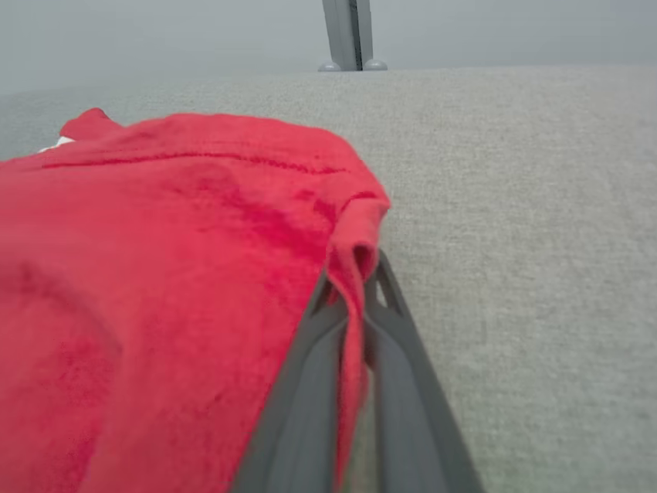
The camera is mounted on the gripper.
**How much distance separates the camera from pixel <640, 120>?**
Roughly 18.7 cm

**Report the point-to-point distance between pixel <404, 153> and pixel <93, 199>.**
Roughly 14.5 cm

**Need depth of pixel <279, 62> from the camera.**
Roughly 56.5 cm

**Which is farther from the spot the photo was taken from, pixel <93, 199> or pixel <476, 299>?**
Pixel <93, 199>

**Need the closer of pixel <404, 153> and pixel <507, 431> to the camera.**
Pixel <507, 431>

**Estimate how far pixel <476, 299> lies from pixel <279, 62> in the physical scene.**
Roughly 54.0 cm

